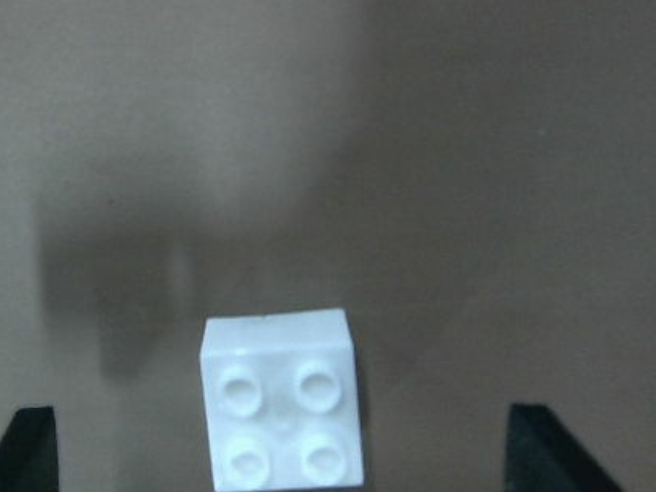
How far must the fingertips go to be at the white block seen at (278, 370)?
0.4 inches
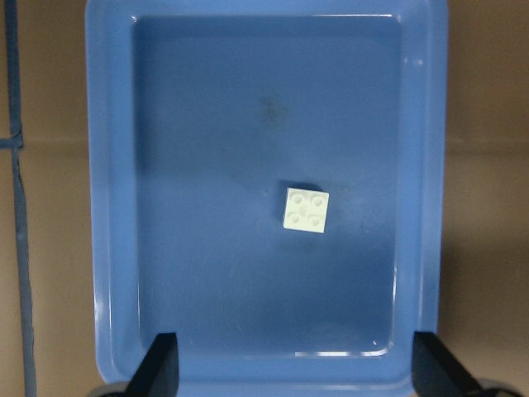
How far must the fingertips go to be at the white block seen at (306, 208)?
5.9 inches
